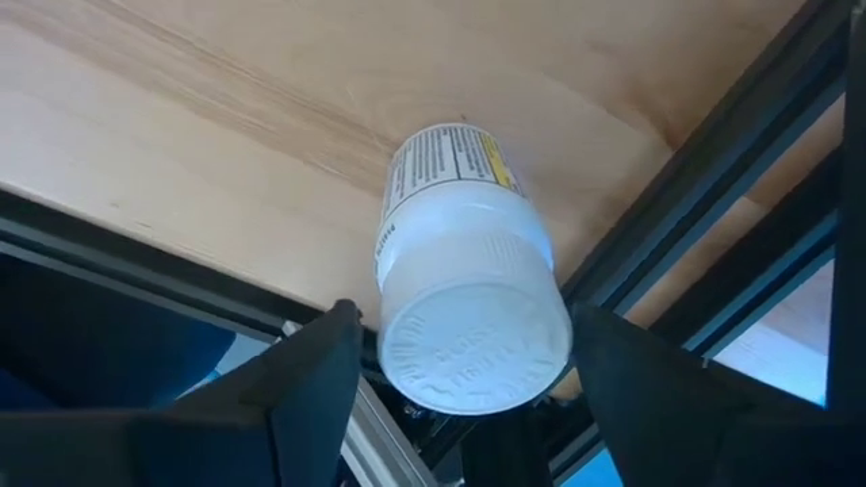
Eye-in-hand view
Query: what correction lines the end effector up with the white bottle? horizontal and vertical
Report lengths in centimeters. Roughly is fine.
Result: 0 cm left and 2 cm up
